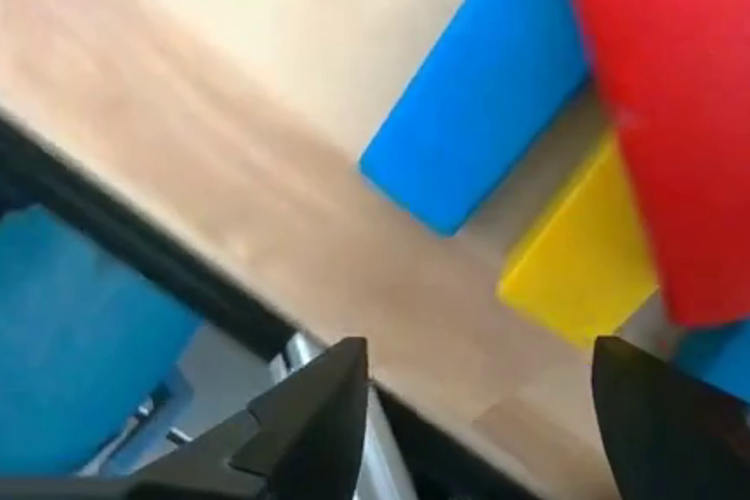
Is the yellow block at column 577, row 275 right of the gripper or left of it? Right.
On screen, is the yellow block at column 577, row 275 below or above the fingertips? Above.
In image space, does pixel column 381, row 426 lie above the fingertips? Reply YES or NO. NO.
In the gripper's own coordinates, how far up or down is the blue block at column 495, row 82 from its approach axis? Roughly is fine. Up: 5 cm.
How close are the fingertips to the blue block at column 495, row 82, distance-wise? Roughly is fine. 5 cm.
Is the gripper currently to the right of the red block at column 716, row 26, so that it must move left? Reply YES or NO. NO.
